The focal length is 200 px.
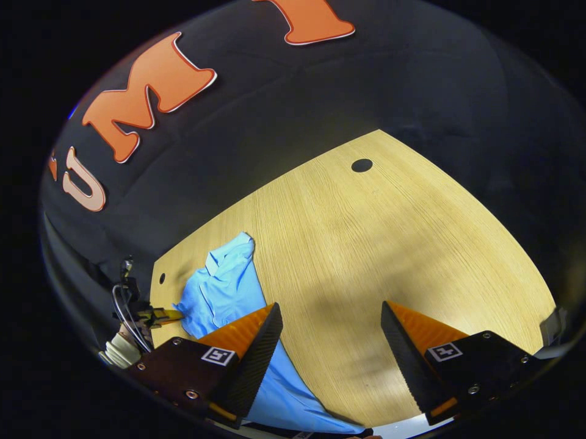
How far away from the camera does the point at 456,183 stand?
27.8 cm

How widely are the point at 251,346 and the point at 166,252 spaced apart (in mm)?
844

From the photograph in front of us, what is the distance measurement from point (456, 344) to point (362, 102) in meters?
0.576

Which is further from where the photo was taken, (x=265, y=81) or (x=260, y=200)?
(x=260, y=200)

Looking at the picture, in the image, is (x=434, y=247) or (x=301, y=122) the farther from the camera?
(x=301, y=122)

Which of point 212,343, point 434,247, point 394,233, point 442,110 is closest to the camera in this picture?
point 212,343

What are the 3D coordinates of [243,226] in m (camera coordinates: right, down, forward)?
(-0.140, 0.022, 0.540)

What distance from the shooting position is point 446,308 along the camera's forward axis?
17.9cm

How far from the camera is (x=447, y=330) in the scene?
0.068 m

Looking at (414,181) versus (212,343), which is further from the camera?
(414,181)

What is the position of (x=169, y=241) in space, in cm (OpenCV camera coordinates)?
(-51.1, 9.3, 67.9)

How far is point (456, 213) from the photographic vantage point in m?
0.248

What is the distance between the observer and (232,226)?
569 mm

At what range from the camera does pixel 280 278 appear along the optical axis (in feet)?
1.204

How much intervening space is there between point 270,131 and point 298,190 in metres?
0.196

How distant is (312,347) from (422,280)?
0.210 m

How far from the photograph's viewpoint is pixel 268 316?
0.124 m

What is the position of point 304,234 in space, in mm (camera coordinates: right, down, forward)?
(23, 36, 408)

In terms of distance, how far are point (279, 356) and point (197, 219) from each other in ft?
1.854

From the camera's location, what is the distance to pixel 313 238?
0.387 m

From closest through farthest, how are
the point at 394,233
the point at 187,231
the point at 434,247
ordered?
the point at 434,247
the point at 394,233
the point at 187,231

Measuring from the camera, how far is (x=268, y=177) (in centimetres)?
59.2

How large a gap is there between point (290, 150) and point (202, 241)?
439mm
